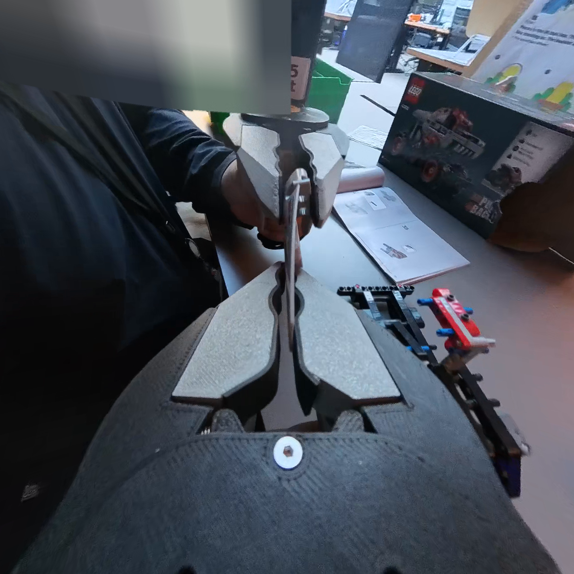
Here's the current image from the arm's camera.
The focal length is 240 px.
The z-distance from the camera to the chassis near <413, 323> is two hundred twenty-five millimetres.
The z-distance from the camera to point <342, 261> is three hundred five millimetres.
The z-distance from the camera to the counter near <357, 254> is three hundred fifteen millimetres.
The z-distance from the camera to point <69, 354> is one hundred sixty-six millimetres.
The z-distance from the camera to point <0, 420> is one hundred thirty-eight millimetres.
